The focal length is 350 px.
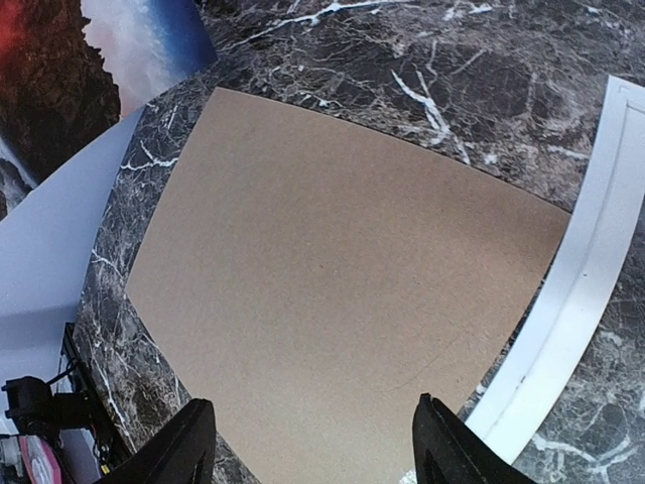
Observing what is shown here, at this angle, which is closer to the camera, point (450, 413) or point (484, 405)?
point (450, 413)

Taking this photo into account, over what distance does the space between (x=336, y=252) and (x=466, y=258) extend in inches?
3.74

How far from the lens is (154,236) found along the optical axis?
0.406 meters

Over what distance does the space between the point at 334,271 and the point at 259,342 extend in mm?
91

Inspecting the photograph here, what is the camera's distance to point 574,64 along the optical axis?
0.563 ft

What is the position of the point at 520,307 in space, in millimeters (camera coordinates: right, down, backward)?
(122, 38, -176)

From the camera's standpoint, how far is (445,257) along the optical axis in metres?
0.208

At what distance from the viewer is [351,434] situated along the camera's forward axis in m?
0.218

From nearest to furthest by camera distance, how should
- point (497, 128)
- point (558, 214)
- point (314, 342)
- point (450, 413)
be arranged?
1. point (450, 413)
2. point (558, 214)
3. point (497, 128)
4. point (314, 342)

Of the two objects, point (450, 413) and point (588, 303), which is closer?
point (450, 413)

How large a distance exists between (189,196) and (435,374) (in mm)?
313

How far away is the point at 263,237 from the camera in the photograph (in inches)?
11.74

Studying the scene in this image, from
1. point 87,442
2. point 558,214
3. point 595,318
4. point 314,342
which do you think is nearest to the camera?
point 595,318

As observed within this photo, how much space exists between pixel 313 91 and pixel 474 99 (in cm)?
14.8

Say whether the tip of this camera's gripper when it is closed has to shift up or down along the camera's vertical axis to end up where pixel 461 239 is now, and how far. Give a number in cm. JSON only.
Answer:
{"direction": "up", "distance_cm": 5.4}

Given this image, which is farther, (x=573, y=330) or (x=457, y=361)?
(x=457, y=361)

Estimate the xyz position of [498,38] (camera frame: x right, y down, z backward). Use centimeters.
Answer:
(14.2, -15.6, -20.7)

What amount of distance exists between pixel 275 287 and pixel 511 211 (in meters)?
0.187

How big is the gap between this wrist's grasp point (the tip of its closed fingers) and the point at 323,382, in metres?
0.154

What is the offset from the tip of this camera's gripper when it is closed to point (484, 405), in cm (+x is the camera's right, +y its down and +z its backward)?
(10.0, 4.4, -7.8)

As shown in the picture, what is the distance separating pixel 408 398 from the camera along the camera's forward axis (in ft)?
0.664

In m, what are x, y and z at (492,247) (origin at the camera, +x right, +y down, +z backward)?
(0.109, 0.003, -0.192)

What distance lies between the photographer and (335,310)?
0.246 meters

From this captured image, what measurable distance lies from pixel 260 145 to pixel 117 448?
47.4 cm

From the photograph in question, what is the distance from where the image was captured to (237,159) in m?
0.339

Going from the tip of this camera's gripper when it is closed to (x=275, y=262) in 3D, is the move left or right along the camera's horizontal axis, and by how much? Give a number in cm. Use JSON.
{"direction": "left", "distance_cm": 3.2}

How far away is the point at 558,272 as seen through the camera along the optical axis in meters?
0.162
